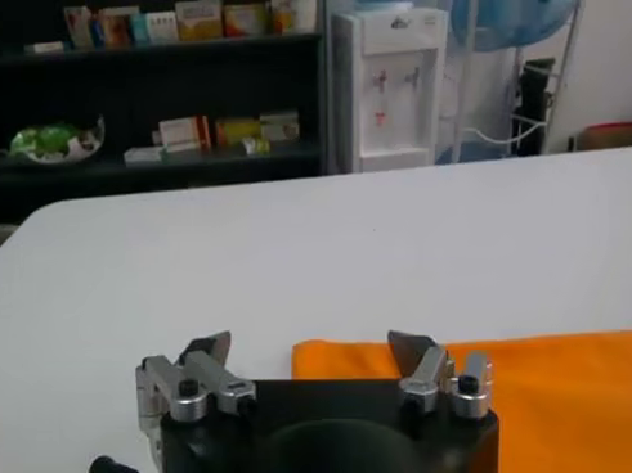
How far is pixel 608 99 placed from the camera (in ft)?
6.278

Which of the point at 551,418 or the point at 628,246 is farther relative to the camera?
the point at 628,246

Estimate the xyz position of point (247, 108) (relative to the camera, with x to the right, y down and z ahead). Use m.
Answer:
(-0.273, -0.509, 1.673)

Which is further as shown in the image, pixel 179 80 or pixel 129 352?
pixel 179 80

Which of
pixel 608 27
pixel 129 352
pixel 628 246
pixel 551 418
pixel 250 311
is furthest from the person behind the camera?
pixel 608 27

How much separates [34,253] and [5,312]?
81 millimetres

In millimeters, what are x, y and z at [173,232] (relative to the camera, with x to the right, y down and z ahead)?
(-130, -4, 376)

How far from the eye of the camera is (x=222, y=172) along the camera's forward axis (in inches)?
68.79

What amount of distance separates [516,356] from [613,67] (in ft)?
6.963

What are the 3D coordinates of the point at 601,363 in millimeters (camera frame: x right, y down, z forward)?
(153, 68, 232)

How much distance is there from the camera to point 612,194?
39.7 centimetres

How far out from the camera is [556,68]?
5.866 feet

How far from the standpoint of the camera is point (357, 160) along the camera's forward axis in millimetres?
1454

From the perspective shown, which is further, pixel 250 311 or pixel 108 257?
pixel 108 257

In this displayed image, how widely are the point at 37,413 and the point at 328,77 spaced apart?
1431 millimetres

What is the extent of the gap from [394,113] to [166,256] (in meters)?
1.225

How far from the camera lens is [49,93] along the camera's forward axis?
5.050 ft

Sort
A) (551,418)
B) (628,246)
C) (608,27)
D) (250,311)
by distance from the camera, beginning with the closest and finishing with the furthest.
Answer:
(551,418)
(250,311)
(628,246)
(608,27)

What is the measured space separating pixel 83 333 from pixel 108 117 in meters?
1.592

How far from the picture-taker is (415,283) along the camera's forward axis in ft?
0.984

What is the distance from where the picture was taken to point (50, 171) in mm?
1448

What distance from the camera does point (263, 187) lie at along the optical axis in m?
0.450

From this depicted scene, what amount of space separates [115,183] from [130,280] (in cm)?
160.1
